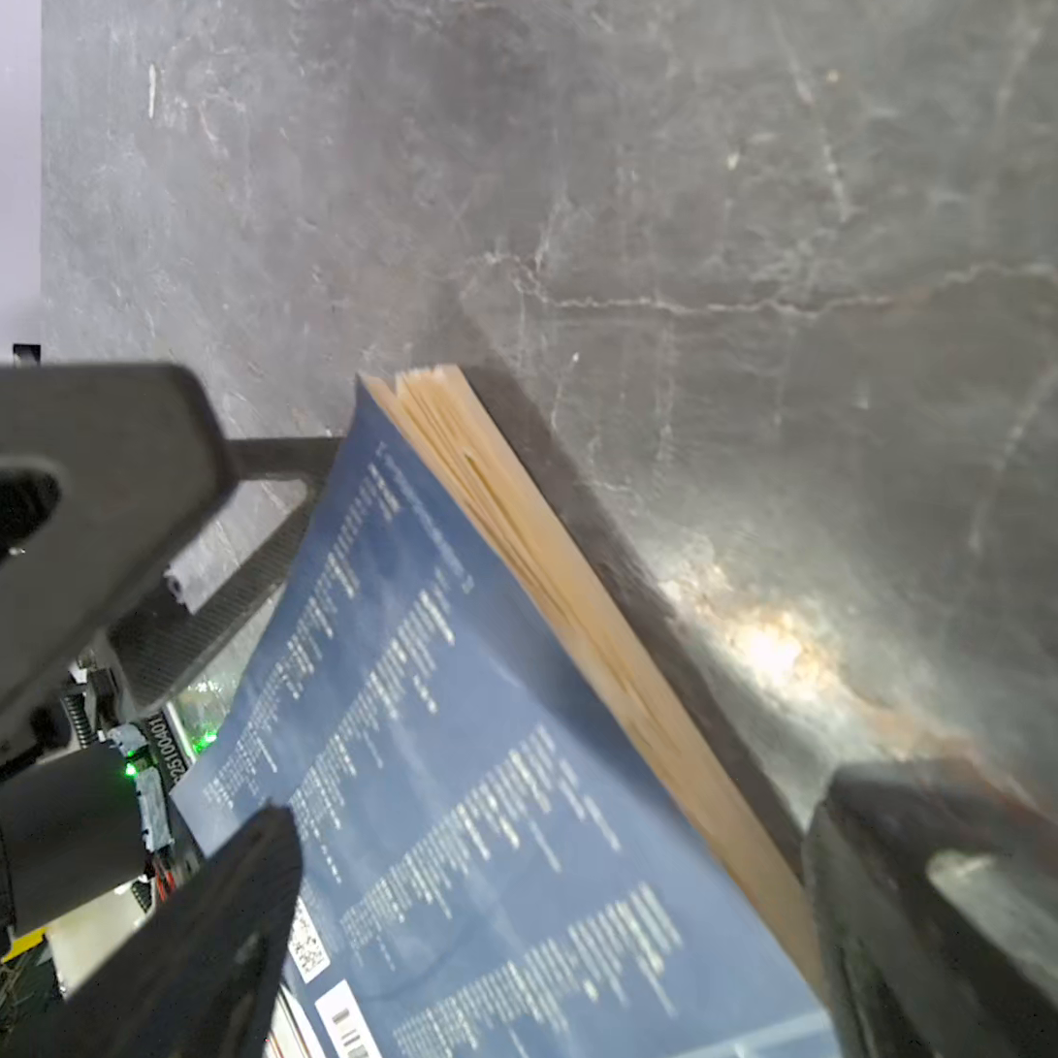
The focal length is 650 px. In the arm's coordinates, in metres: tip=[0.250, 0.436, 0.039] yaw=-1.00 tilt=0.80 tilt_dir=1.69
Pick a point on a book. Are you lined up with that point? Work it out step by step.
Book: pixel (551, 911)
Where the gripper would land if lowered vertically: (612, 788)
Gap right in the image ≈ -0.014 m
Gap up in the image ≈ -0.029 m
Image right, in the arm's axes = (cos(yaw), sin(yaw)) = (cos(-1.00), sin(-1.00)) = (0.540, -0.841)
Image up, in the arm's axes = (-sin(yaw), cos(yaw)) = (0.841, 0.540)
Move = gap right · image right + gap up · image up = -0.014 · (0.540, -0.841) + (-0.029) · (0.841, 0.540) = (-0.032, -0.004) m
New position = tip + move = (0.250, 0.436) + (-0.032, -0.004) = (0.218, 0.432) m
Length of the move = √((-0.032)² + (-0.004)²) = 0.032 m
Lined up (within 0.02 m)? 0.032 ≥ 0.02, so no
